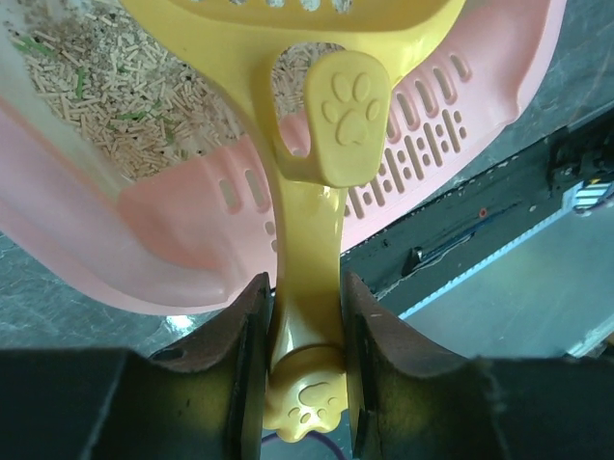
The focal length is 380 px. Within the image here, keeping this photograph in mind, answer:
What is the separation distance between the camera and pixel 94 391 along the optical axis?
0.032 m

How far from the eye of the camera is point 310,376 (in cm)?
11.8

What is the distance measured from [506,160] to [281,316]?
35.1cm

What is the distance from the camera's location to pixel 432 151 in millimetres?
198

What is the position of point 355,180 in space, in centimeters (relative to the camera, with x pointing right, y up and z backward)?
(1.2, 1.2, -9.1)

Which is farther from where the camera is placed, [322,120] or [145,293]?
[145,293]

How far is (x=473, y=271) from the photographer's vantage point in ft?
1.432

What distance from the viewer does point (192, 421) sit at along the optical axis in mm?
42

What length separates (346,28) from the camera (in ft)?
0.284

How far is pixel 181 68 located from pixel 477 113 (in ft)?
0.533

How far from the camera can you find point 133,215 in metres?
0.138

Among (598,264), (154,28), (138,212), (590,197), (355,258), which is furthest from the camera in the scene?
(598,264)

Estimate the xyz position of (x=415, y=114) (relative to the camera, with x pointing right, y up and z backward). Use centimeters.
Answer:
(5.4, 5.8, -18.8)

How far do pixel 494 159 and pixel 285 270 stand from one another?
1.096ft

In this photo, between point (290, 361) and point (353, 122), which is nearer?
point (353, 122)

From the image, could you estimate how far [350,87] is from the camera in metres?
0.082

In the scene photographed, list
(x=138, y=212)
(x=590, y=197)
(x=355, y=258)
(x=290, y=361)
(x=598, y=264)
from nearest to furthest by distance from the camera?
1. (x=290, y=361)
2. (x=138, y=212)
3. (x=355, y=258)
4. (x=590, y=197)
5. (x=598, y=264)

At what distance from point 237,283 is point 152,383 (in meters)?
0.140

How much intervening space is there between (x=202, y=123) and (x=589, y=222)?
0.549 meters

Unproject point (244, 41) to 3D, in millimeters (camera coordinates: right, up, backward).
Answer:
(-14, 41, -83)

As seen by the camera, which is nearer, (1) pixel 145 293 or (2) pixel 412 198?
(1) pixel 145 293

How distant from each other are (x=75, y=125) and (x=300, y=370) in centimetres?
17.2

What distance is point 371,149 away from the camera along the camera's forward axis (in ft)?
0.290
